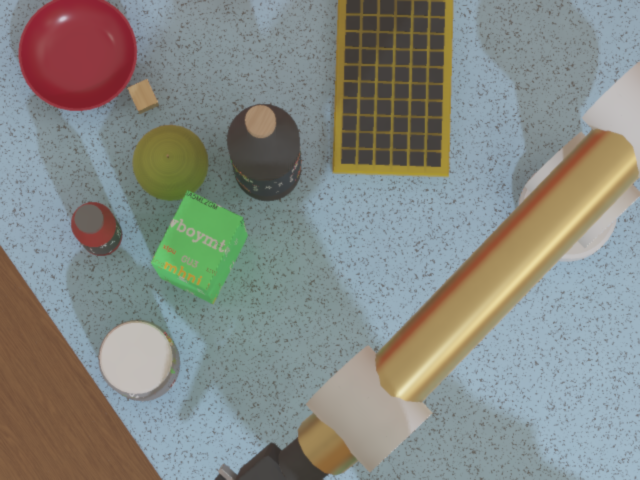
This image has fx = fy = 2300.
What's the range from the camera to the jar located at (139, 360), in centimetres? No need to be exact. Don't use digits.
two hundred forty-five centimetres

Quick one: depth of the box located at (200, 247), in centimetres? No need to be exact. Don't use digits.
two hundred forty centimetres

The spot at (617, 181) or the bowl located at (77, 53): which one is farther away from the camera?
the bowl located at (77, 53)

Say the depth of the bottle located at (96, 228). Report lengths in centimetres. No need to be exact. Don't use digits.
two hundred forty-three centimetres

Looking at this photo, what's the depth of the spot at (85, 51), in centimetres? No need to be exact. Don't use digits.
two hundred fifty-nine centimetres

